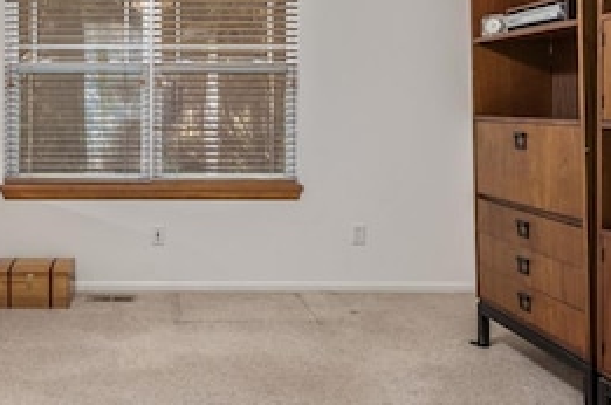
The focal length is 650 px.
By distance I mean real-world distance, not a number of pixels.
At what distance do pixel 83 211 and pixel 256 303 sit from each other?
1.20 meters

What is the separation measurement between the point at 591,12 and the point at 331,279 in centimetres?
226

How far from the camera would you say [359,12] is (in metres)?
4.17

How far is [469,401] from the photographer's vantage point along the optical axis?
3.02 meters

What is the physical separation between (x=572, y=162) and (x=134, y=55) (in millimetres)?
2434

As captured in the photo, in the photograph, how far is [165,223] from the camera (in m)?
4.08

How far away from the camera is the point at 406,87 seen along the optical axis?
433 centimetres

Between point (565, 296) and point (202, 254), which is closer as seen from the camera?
point (565, 296)

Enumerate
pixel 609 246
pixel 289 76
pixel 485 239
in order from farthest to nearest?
pixel 289 76 > pixel 485 239 > pixel 609 246

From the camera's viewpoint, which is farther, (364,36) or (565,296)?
(364,36)

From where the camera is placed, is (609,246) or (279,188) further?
(279,188)

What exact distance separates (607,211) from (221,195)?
2.08 m

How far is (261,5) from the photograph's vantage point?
4.05 metres

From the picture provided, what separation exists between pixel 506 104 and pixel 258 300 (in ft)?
5.84

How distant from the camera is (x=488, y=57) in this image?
3.44m

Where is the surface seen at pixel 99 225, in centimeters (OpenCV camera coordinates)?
(-130, 15, 399)

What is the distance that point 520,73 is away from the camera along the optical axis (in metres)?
3.49

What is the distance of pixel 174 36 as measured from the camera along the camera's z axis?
393 centimetres

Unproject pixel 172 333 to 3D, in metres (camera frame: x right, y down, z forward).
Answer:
(-0.72, 0.67, 3.47)

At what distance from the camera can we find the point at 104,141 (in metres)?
3.95

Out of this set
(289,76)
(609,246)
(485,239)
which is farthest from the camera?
(289,76)

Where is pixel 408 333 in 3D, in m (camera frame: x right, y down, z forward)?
(0.48, 0.65, 3.74)

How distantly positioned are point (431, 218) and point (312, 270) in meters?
0.83
